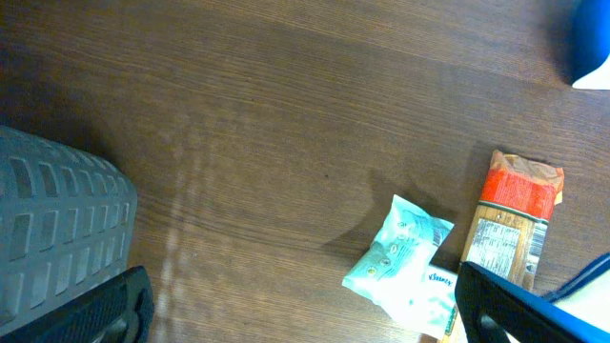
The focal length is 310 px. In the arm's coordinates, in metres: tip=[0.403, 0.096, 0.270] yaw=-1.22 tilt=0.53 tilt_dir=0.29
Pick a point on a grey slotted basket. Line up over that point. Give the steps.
Grey slotted basket: at (69, 198)
Going straight down, the gripper lands at: (296, 216)
Error right in the picture: about -0.169 m
Error up in the picture: about 0.021 m
Picture right, in the arm's axes = (cos(yaw), sin(yaw)) = (cos(-1.22), sin(-1.22)) = (0.344, -0.939)
Picture up, in the arm's axes = (-sin(yaw), cos(yaw)) = (0.939, 0.344)
Move = error right * picture right + error up * picture up = -0.169 * (0.344, -0.939) + 0.021 * (0.939, 0.344) = (-0.038, 0.166) m
Target = tip + move = (0.403, 0.096) + (-0.038, 0.166) = (0.365, 0.262) m
Distance to move = sqrt((-0.038)^2 + 0.166^2) = 0.170 m
Lined up before moving (within 0.02 m)? 0.170 >= 0.02, so no
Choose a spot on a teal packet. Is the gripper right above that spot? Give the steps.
Teal packet: at (384, 276)
Going straight down, the gripper lands at: (296, 216)
Error right in the picture: about 0.096 m
Error up in the picture: about -0.062 m
Picture right, in the arm's axes = (cos(yaw), sin(yaw)) = (cos(-1.22), sin(-1.22)) = (0.344, -0.939)
Picture up, in the arm's axes = (-sin(yaw), cos(yaw)) = (0.939, 0.344)
Move = error right * picture right + error up * picture up = 0.096 * (0.344, -0.939) + (-0.062) * (0.939, 0.344) = (-0.025, -0.111) m
Target = tip + move = (0.403, 0.096) + (-0.025, -0.111) = (0.378, -0.015) m
Distance to move = sqrt((-0.025)^2 + (-0.111)^2) = 0.114 m
Lined up (within 0.02 m)? 0.114 >= 0.02, so no
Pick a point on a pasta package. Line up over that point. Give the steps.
Pasta package: at (524, 182)
Going straight down, the gripper lands at: (296, 216)
Error right in the picture: about 0.262 m
Error up in the picture: about 0.044 m
Picture right, in the arm's axes = (cos(yaw), sin(yaw)) = (cos(-1.22), sin(-1.22)) = (0.344, -0.939)
Picture up, in the arm's axes = (-sin(yaw), cos(yaw)) = (0.939, 0.344)
Move = error right * picture right + error up * picture up = 0.262 * (0.344, -0.939) + 0.044 * (0.939, 0.344) = (0.131, -0.231) m
Target = tip + move = (0.403, 0.096) + (0.131, -0.231) = (0.534, -0.135) m
Distance to move = sqrt(0.131^2 + (-0.231)^2) = 0.266 m
Lined up before moving (within 0.02 m)? 0.266 >= 0.02, so no
